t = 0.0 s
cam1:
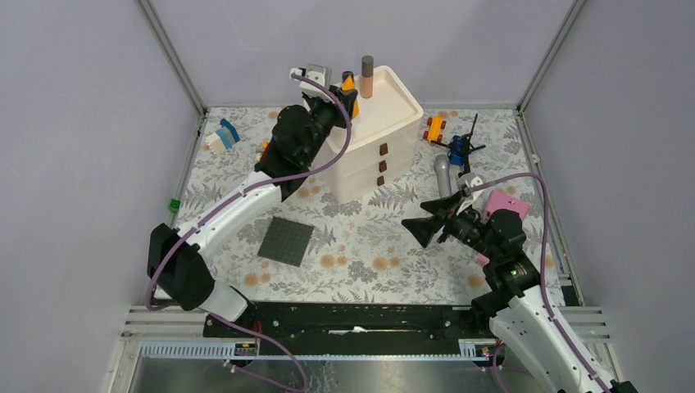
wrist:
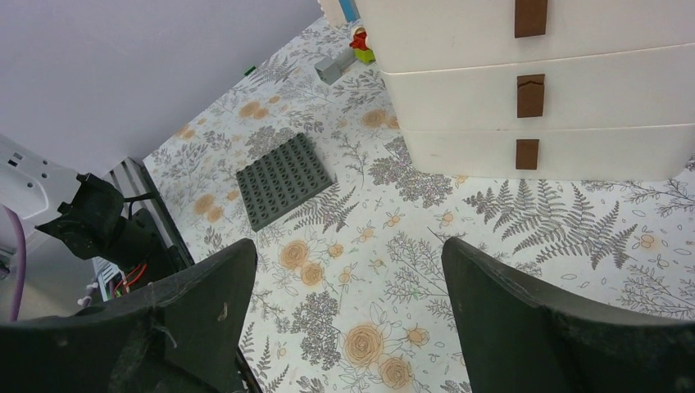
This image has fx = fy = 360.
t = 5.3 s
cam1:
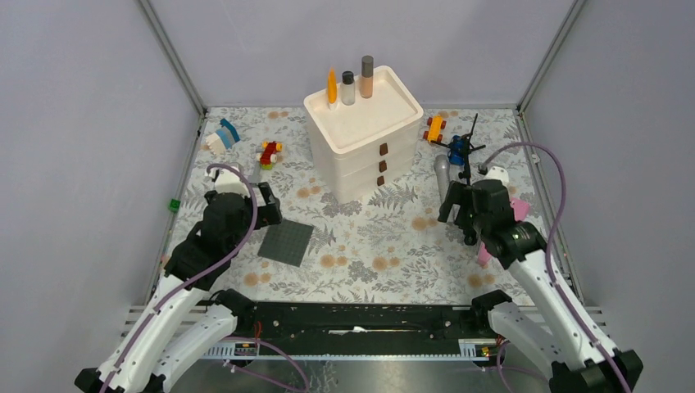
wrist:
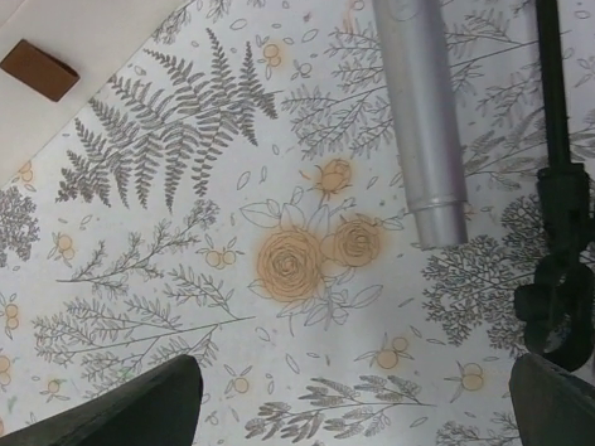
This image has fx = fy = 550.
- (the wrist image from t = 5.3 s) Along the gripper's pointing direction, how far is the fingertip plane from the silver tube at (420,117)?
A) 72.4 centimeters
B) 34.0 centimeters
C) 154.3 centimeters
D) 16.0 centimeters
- D)
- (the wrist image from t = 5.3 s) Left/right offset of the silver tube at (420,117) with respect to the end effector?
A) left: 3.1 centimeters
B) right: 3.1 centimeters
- B)
